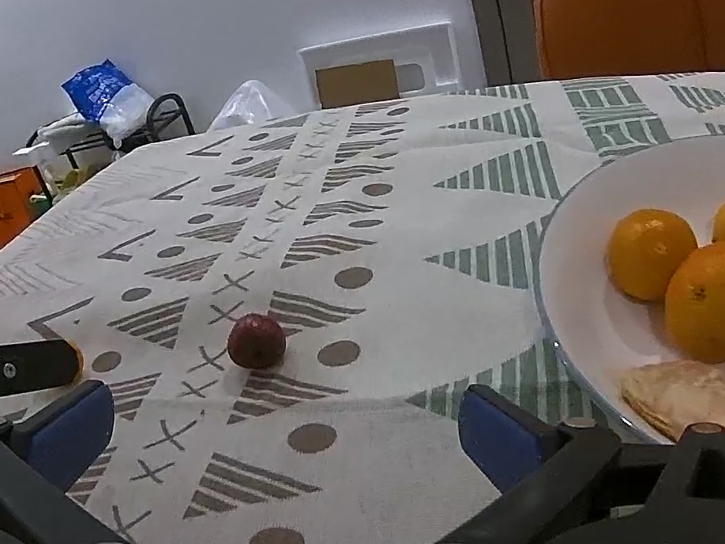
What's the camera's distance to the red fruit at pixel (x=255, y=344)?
~24.9 cm
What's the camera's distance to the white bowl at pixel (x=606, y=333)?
~18.7 cm
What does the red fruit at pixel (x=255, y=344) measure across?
~2.5 cm
